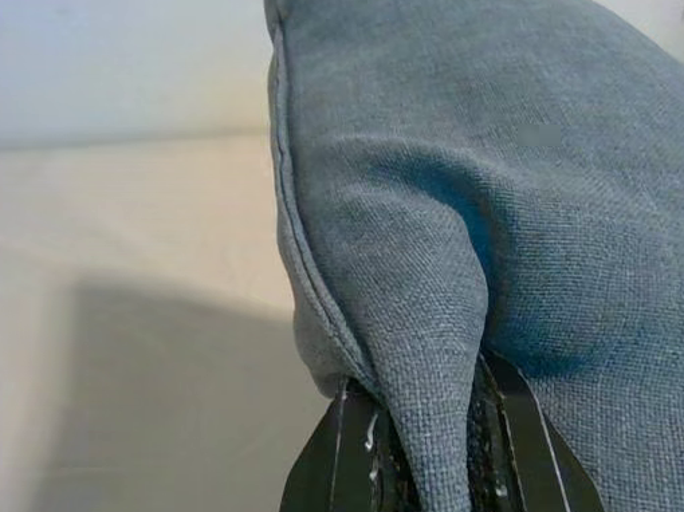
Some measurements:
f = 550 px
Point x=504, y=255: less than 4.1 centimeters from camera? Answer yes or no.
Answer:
no
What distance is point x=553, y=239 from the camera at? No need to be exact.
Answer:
10 centimeters from the camera.
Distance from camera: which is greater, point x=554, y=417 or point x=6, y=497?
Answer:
Point x=6, y=497 is the farther one.
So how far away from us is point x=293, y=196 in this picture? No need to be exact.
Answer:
14 centimeters from the camera.
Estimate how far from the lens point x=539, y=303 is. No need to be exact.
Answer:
Around 10 centimeters.
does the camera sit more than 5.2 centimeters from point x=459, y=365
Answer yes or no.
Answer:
yes
